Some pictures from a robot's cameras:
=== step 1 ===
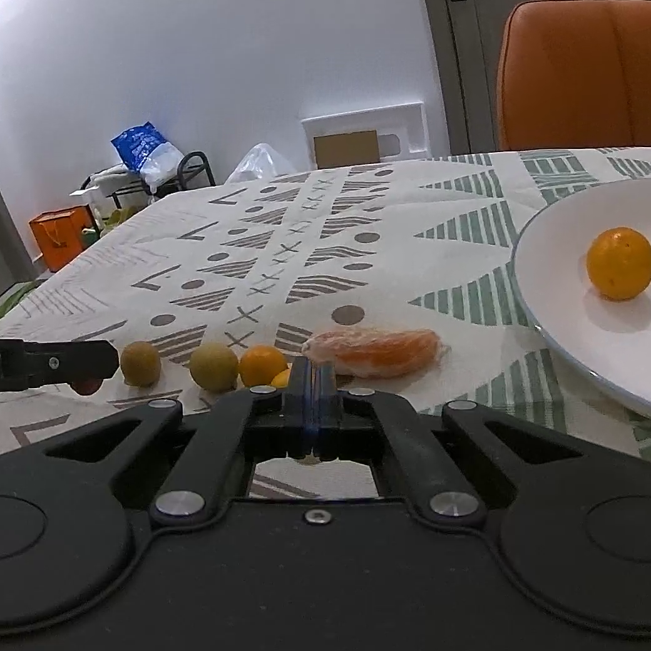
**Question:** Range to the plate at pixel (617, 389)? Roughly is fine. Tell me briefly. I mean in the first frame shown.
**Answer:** 134 millimeters or so.

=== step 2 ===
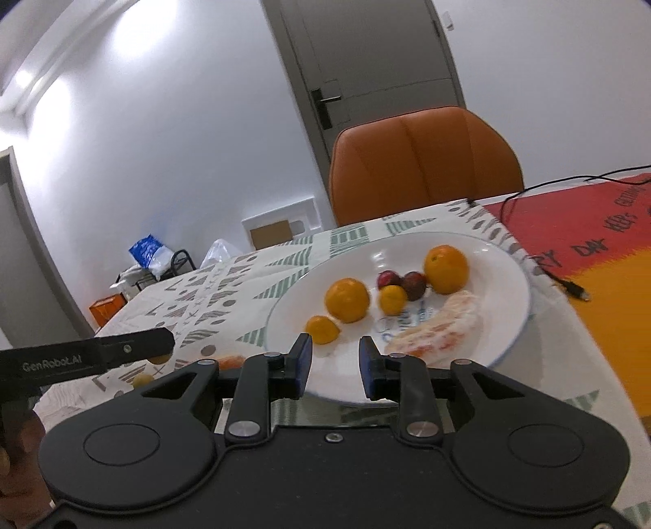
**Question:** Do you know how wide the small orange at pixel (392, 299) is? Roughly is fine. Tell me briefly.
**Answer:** Around 25 millimeters, I'd say.

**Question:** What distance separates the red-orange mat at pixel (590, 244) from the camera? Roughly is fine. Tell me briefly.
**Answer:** Close to 252 millimeters.

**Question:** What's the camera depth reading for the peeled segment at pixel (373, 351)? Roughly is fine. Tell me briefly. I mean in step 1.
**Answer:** The camera is 216 millimeters from the peeled segment at pixel (373, 351).

